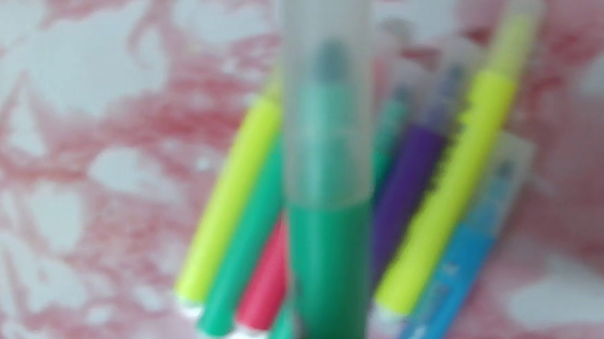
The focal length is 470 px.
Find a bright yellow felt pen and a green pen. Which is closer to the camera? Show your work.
Bright yellow felt pen: at (259, 128), depth ≈ 18.1 cm
Green pen: at (328, 98), depth ≈ 7.0 cm
Comparison: 7.0 < 18.1
Closer: green pen
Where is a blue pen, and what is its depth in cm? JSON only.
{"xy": [435, 310], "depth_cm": 15.4}
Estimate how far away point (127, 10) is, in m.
0.227
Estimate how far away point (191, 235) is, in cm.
20.2
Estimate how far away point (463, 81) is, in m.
0.166
